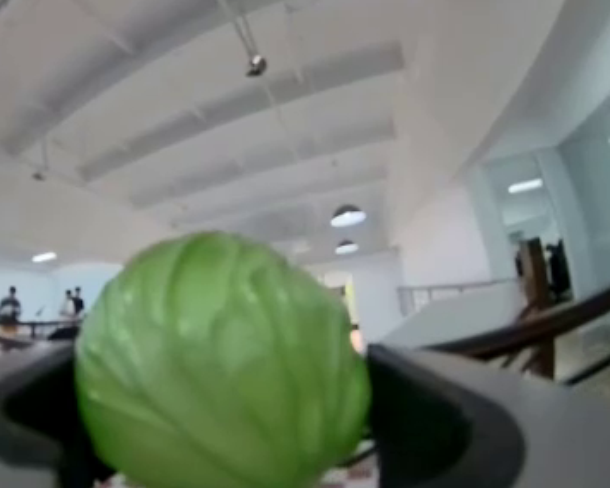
> Of the spot at (280, 196) and the spot at (176, 100), which sits deeper in the scene?
The more distant is the spot at (280, 196).
> what is distance of the spot at (370, 24) to the camera
Somewhere near 7.8 feet.
> Need the camera-distance difference: the spot at (274, 155) minus the spot at (48, 71).
by 10.3 feet
> What distance is the spot at (282, 6) from the camera at?
Somewhere near 5.6 feet.
